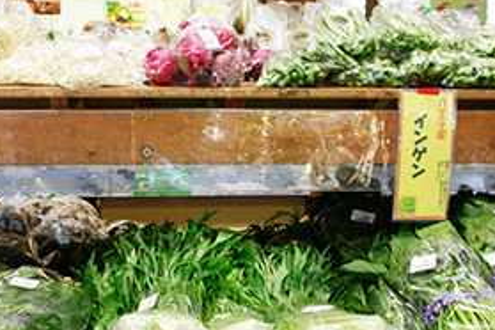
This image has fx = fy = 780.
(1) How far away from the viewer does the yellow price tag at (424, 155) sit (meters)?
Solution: 1.25 metres.
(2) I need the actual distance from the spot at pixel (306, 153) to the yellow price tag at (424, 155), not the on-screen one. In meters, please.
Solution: 0.19 metres.
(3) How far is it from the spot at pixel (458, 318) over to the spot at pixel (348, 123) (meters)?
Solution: 0.36 metres.
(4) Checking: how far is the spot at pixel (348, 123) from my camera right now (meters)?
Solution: 1.24 metres.
